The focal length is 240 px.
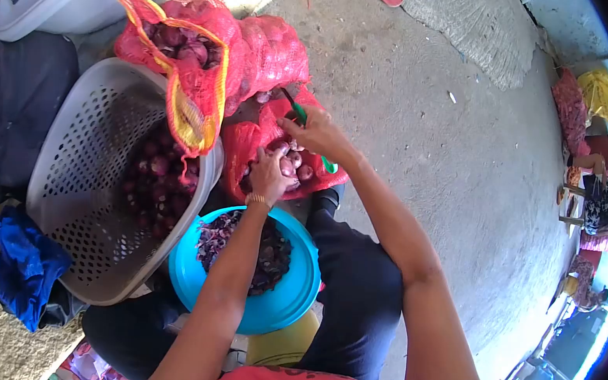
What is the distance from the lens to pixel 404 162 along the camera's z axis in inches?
30.73

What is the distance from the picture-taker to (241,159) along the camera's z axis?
2.043ft

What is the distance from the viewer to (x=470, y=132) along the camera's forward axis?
2.714ft

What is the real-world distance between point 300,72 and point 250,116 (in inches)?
7.82

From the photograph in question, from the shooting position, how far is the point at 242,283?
13.70 inches

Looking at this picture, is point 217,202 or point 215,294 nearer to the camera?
point 215,294

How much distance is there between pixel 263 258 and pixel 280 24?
656 mm

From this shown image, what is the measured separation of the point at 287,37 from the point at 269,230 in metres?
0.545

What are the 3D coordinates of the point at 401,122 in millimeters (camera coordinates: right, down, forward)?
(344, -228, 763)

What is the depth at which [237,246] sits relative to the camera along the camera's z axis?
0.362 metres

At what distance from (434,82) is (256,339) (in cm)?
109.5

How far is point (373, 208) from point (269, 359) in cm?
44.9

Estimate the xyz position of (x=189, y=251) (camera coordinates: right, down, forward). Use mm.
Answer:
(-312, 174, 597)

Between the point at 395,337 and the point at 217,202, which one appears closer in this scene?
the point at 395,337

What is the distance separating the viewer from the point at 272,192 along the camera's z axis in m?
0.470

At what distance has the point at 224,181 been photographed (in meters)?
0.675

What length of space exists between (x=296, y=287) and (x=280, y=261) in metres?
0.105

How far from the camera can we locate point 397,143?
770 millimetres

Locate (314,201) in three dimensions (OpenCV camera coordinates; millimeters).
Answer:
(31, 35, 714)

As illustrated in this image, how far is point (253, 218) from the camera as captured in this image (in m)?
0.414

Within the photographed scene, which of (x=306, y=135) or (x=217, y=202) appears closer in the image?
(x=306, y=135)
